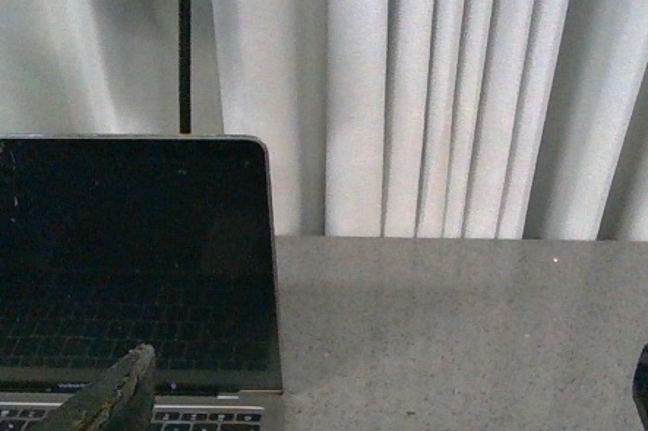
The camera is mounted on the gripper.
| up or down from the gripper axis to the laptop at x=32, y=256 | Down. |
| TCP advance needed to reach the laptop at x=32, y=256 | 8.4 inches. |
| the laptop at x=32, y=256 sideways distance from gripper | Left: 7.4 inches. |
